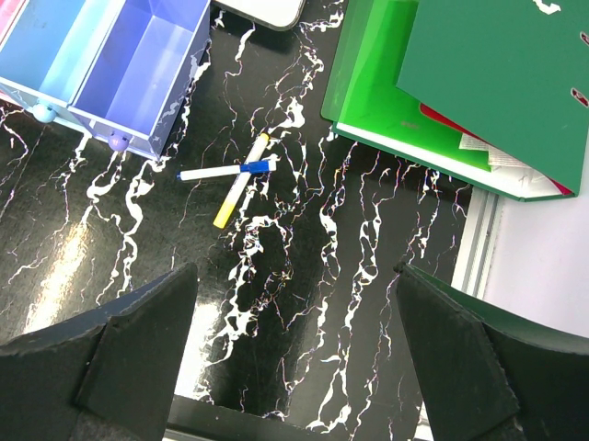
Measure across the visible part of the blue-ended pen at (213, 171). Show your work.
Real span: about 11.2 cm
Edge pixels: (177, 175), (275, 165)
Span in pixels = sqrt((275 - 177)^2 + (175 - 165)^2) = 99 px
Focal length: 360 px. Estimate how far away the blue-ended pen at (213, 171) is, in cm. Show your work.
Distance from the camera = focal length * real span / span in pixels = 360 * 11.2 / 99 = 40.7 cm
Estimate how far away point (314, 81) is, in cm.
45.9
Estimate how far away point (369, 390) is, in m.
0.424
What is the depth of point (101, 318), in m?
0.090
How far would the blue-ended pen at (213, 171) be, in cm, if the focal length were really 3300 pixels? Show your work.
Distance from the camera = focal length * real span / span in pixels = 3300 * 11.2 / 99 = 373.3 cm
